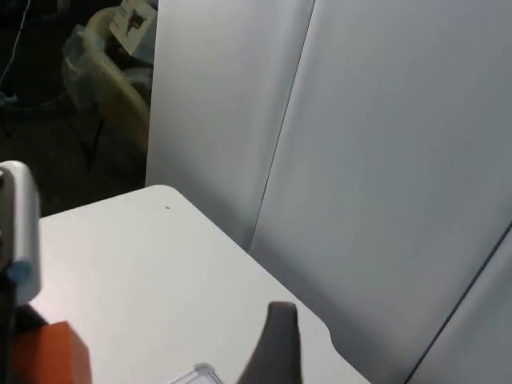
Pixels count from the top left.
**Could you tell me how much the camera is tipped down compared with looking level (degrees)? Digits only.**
32

